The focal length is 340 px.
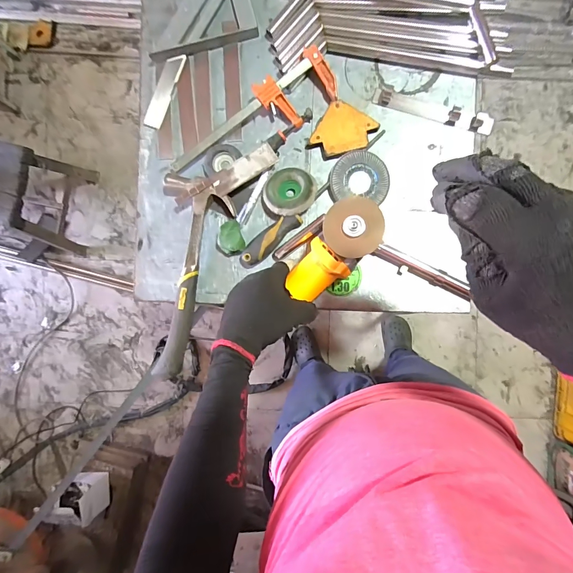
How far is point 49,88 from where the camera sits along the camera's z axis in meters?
1.699

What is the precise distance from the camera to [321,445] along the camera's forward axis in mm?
372

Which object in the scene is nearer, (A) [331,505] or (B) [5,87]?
(A) [331,505]

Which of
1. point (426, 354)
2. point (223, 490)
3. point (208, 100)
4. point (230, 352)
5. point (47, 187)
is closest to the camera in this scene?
point (223, 490)

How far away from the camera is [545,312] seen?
20.3cm

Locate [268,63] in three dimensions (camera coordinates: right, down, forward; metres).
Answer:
(-0.025, -0.363, 0.593)

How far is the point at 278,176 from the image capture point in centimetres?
56.8

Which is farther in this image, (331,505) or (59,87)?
(59,87)

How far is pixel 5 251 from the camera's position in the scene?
167.7 centimetres

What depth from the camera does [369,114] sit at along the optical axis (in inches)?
22.40

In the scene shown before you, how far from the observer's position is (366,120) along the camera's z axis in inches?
21.87

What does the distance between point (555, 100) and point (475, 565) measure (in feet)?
6.023

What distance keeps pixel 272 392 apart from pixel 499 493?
3.980 feet

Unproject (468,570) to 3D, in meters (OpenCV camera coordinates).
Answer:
(0.109, 0.169, 0.186)

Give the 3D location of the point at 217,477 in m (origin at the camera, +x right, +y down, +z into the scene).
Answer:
(-0.072, 0.208, 0.370)

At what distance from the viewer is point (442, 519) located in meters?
0.221

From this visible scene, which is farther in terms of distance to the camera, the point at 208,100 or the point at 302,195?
the point at 208,100

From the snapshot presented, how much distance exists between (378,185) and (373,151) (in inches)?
2.31

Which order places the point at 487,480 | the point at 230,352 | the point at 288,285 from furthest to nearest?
the point at 288,285
the point at 230,352
the point at 487,480

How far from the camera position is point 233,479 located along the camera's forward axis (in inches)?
14.77

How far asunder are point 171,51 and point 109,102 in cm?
129.5

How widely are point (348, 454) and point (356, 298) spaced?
0.273 meters

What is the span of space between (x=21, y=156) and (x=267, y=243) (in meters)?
1.065
